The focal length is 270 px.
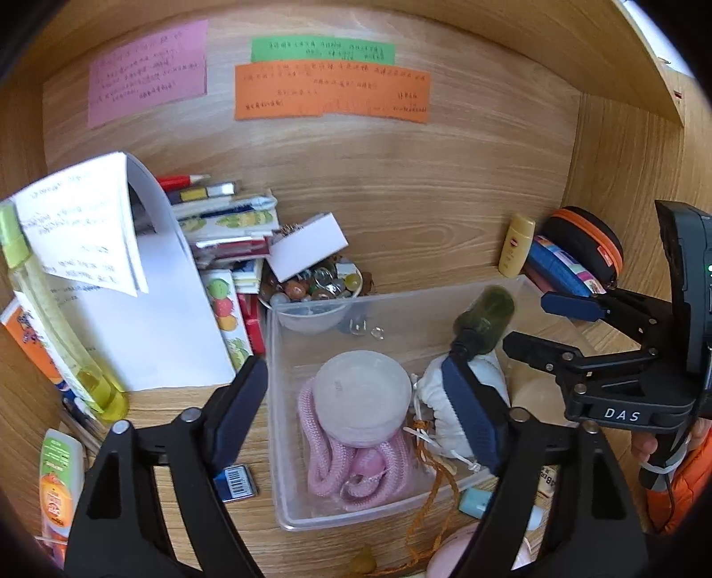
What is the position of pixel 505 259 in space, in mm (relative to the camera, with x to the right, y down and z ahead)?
(237, -44, 385)

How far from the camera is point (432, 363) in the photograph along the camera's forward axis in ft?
0.668

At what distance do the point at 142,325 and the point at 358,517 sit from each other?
0.203 metres

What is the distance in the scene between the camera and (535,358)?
0.134 meters

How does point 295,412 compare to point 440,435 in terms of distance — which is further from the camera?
point 295,412

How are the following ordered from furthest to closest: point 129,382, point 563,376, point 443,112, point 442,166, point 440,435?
point 442,166, point 443,112, point 129,382, point 440,435, point 563,376

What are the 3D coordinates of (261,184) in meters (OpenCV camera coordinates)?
(-0.098, -0.107, 0.259)

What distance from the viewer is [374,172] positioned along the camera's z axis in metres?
0.287

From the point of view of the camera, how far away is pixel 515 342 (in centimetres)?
14.9

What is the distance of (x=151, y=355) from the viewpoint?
18.6cm

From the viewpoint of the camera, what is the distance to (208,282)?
0.597ft

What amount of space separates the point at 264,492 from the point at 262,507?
0.49 inches

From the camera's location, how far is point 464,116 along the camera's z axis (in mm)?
270

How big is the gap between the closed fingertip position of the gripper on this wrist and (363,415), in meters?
0.049

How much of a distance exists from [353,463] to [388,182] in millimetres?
281

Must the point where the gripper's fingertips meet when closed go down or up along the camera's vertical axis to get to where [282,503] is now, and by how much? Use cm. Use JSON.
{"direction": "down", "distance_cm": 6.6}

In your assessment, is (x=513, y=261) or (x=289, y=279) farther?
(x=513, y=261)

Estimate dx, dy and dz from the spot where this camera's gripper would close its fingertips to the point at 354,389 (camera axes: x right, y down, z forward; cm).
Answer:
(-0.1, 3.0, 3.5)

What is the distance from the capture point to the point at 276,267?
0.236 m

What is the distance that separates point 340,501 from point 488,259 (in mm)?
408

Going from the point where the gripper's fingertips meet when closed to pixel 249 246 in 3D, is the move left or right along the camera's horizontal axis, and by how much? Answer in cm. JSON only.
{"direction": "left", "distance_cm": 7.5}

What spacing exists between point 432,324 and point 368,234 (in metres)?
0.136

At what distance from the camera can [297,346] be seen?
0.832 ft

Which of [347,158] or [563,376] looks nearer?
[563,376]

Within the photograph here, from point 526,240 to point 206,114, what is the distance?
1.430ft

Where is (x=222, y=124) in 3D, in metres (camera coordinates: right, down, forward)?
(-0.131, -0.160, 0.209)

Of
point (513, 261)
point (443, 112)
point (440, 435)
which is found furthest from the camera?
point (513, 261)
